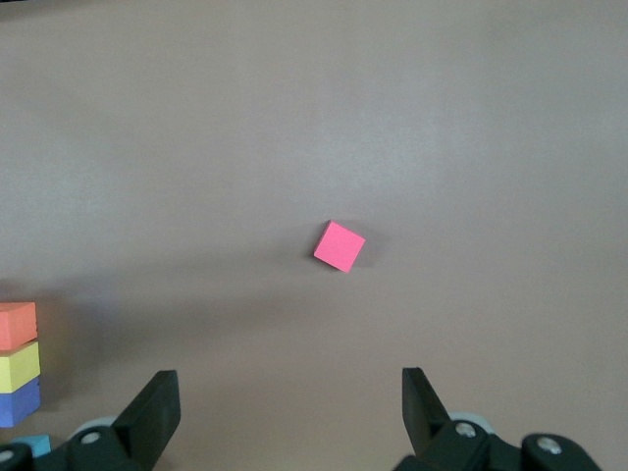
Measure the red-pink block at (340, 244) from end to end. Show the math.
Real size ≈ 5.9 cm
Endpoints: (330, 264), (348, 230)
Size in pixels = √((348 − 330)² + (264 − 230)²) = 38 px
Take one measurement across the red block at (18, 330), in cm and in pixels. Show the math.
Real size ≈ 7.0 cm
Endpoints: (18, 303), (18, 346)
Size in pixels = 346 − 303 = 43 px
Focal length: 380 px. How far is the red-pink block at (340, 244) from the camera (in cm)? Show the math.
Distance from the camera = focal length × real size / size in pixels = 380 × 5.9 / 38 = 59.0 cm
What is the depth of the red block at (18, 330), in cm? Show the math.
Distance from the camera = focal length × real size / size in pixels = 380 × 7.0 / 43 = 61.9 cm
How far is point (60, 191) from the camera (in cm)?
63.0
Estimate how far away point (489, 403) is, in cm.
67.1
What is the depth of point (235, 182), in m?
0.630
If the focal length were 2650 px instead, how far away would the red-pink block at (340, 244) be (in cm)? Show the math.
Distance from the camera = focal length × real size / size in pixels = 2650 × 5.9 / 38 = 411.4 cm
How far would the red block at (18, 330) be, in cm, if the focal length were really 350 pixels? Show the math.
Distance from the camera = focal length × real size / size in pixels = 350 × 7.0 / 43 = 57.0 cm
